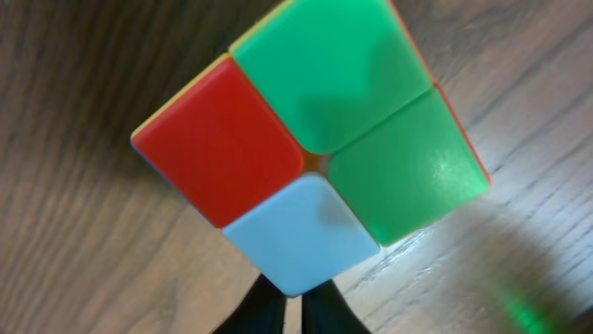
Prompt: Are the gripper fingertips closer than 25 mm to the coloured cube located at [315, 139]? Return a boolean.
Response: False

